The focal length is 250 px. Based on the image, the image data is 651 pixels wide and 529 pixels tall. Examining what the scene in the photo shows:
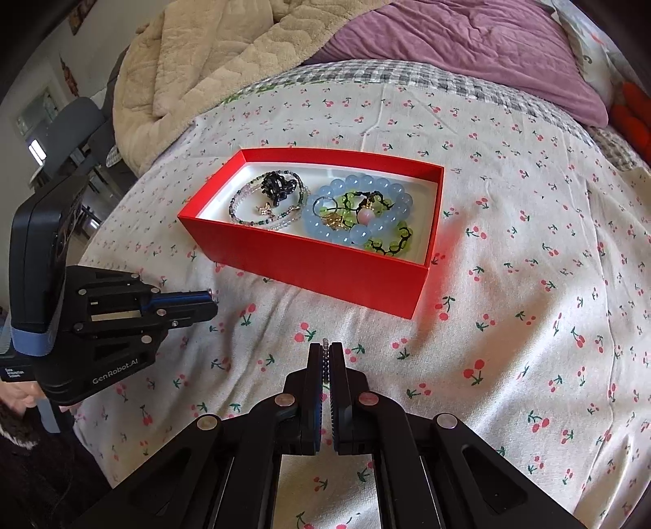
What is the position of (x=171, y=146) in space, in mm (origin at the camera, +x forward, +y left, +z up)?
(467, 389, 348)

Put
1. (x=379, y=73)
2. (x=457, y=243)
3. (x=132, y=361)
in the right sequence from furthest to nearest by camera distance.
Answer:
1. (x=379, y=73)
2. (x=457, y=243)
3. (x=132, y=361)

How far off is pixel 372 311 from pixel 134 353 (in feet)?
0.489

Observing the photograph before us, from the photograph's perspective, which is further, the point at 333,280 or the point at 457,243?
the point at 457,243

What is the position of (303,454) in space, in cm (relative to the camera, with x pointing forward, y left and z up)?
(6.5, 0.7, -5.2)

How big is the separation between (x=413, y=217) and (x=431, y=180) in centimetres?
3.9

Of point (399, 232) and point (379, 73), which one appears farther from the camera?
point (379, 73)

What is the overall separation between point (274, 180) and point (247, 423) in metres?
0.153

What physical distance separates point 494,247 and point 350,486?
0.623ft

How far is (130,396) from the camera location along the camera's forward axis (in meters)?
0.149

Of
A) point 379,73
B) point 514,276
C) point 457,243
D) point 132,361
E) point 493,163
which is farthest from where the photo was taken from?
point 379,73

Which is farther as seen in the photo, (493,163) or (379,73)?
(379,73)

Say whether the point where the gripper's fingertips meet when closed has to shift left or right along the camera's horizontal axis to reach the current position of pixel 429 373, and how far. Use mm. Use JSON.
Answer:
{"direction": "right", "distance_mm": 59}

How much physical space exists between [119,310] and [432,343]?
0.221m

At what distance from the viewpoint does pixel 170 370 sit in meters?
0.161

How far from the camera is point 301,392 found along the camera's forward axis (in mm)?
84

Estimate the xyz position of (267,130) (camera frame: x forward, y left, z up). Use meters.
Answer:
(0.285, 0.080, 0.210)

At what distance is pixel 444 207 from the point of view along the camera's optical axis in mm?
191

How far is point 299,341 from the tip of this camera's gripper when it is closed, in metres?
0.036

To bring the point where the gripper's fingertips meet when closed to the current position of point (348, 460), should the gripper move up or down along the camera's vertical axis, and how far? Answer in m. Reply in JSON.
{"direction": "down", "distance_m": 0.058}

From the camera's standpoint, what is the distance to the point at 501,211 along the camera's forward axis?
0.577 feet

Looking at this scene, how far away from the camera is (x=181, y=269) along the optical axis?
0.204 m

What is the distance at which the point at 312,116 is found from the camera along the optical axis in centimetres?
31.3

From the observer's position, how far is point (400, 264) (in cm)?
11.2

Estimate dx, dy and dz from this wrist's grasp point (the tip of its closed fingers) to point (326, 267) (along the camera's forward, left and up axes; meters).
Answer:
(0.011, 0.001, 0.047)

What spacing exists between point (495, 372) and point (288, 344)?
0.426 ft

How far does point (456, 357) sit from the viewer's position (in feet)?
0.432
